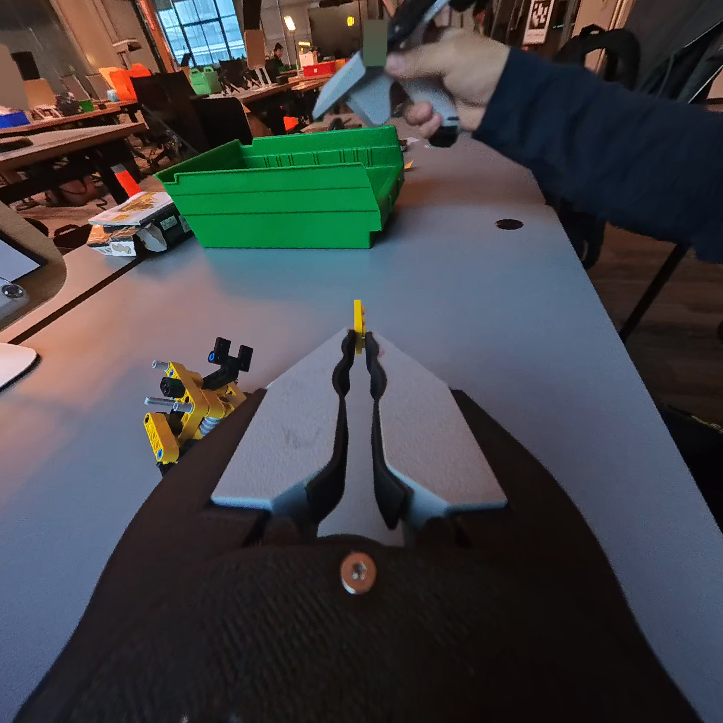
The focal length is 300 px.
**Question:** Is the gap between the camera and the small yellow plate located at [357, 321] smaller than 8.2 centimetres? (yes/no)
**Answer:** no

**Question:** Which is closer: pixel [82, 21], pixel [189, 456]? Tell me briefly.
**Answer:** It's pixel [189, 456].

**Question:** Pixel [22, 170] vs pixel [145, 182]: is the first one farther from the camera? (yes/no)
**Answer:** no

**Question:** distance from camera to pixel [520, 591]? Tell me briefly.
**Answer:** Estimated at 4.8 centimetres.

